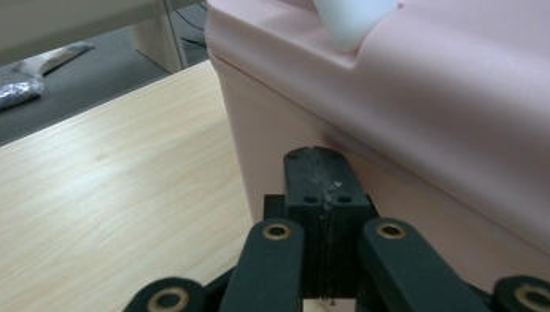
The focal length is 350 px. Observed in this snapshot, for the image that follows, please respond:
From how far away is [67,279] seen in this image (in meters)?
0.206

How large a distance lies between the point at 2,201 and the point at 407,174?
0.963 feet

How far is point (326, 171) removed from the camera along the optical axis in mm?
93

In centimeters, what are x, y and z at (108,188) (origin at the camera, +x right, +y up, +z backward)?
(-12.4, -2.4, -26.1)

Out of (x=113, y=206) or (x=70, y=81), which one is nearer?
(x=113, y=206)

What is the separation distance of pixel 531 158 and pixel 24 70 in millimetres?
2121

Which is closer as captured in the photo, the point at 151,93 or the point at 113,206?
the point at 113,206

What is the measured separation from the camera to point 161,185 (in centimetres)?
26.0

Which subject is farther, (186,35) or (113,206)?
(186,35)

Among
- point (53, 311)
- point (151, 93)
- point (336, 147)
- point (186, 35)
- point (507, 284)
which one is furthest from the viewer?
point (186, 35)

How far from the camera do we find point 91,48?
77.19 inches

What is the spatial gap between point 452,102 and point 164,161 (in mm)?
246

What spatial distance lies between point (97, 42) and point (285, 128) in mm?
2277

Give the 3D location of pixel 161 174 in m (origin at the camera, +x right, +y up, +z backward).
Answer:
(-0.088, -0.014, -0.269)

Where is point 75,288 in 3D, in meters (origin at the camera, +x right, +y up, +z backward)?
(-0.115, -0.076, -0.201)

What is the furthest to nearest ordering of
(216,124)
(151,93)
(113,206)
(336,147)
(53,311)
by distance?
(151,93) → (216,124) → (113,206) → (53,311) → (336,147)

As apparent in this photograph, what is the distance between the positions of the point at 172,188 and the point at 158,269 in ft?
0.220

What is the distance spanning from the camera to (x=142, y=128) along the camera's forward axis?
319 millimetres

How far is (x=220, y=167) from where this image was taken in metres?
0.271

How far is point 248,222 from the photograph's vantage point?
22.9 centimetres

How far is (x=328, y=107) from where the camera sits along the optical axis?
94mm

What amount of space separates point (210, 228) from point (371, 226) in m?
0.171

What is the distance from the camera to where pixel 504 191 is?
0.224 ft
